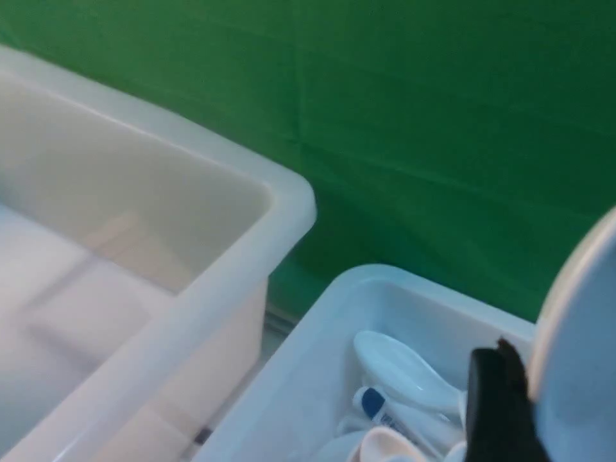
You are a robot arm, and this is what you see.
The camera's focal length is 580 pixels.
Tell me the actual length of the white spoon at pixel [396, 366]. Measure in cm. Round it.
About 7 cm, I think.

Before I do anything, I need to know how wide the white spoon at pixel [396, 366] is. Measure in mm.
The white spoon at pixel [396, 366]: about 28 mm.

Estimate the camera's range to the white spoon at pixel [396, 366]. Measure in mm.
About 338 mm from the camera.

